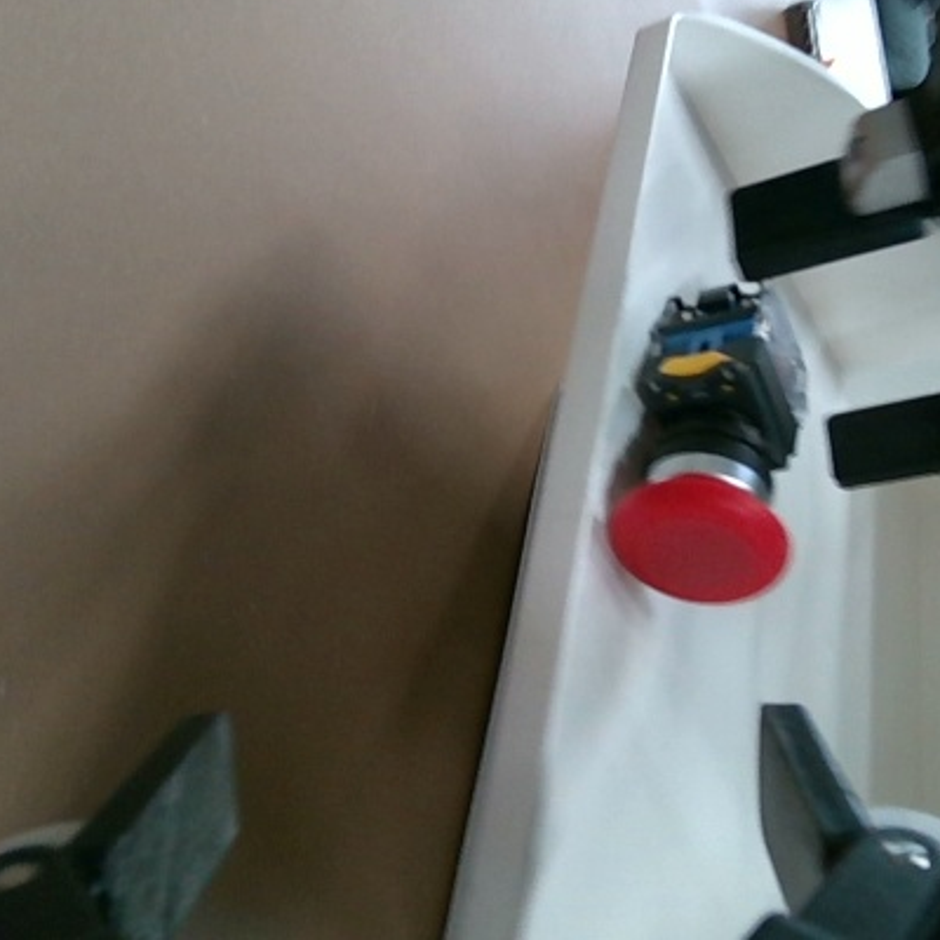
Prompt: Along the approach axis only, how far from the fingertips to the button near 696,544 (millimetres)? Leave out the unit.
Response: 40

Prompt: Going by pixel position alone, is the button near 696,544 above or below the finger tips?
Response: above

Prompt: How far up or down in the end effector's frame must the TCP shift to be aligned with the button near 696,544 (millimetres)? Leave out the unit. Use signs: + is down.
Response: -24

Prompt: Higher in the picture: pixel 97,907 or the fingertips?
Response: the fingertips

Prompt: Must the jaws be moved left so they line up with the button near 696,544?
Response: no

